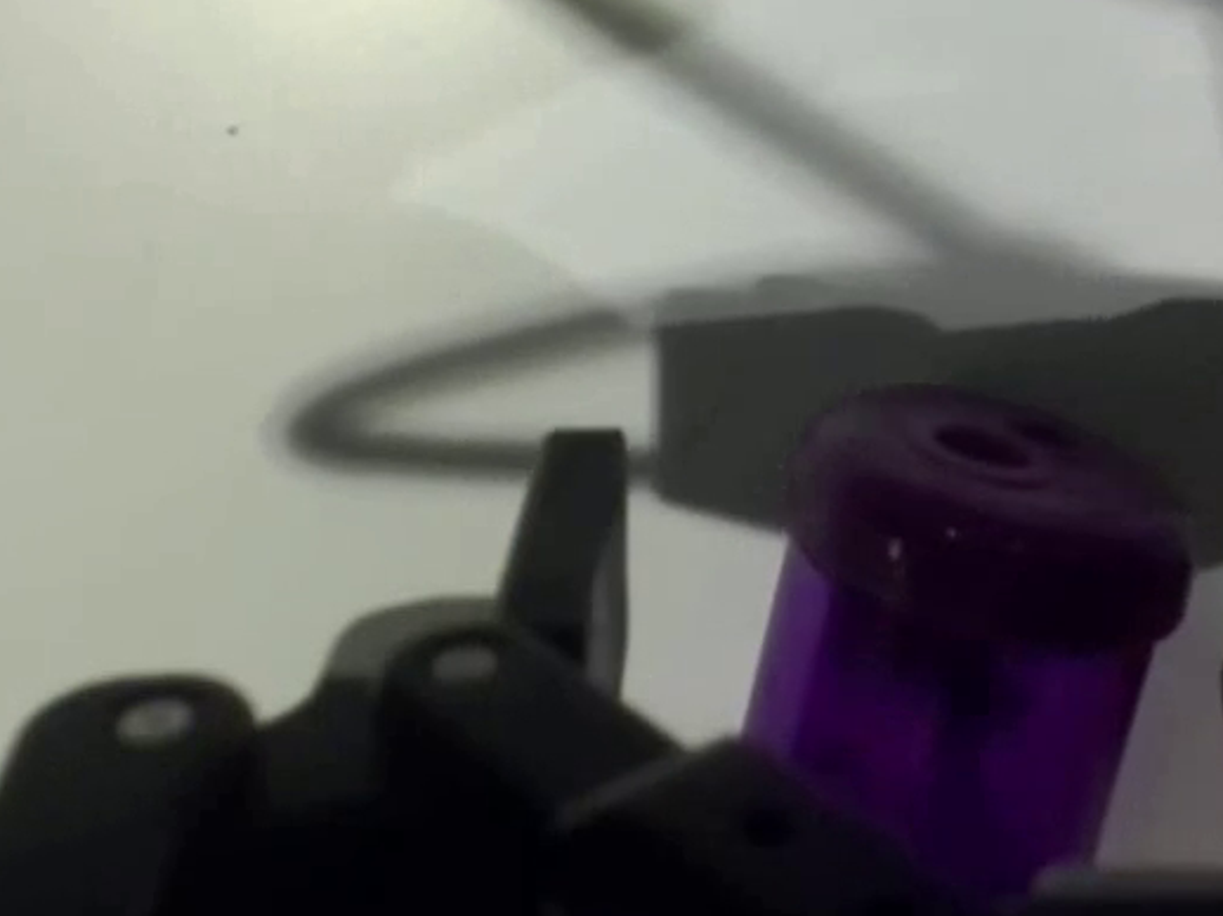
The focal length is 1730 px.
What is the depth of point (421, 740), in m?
0.11
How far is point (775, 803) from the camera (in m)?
0.09
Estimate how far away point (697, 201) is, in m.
0.21
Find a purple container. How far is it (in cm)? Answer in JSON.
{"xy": [988, 570], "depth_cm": 17.6}
